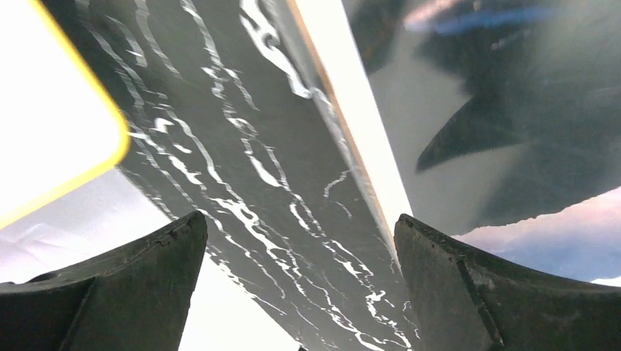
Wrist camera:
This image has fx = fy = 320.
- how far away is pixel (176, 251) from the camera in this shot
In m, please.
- Looks like 0.113 meters.
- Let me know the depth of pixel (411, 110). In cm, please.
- Approximately 13.7 centimeters.
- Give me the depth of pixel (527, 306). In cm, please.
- Close to 6.0 centimeters.
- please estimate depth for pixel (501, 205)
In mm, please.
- It's 151 millimeters away.
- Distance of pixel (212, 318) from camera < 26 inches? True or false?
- True
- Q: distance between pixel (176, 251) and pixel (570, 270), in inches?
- Close to 7.5 inches.
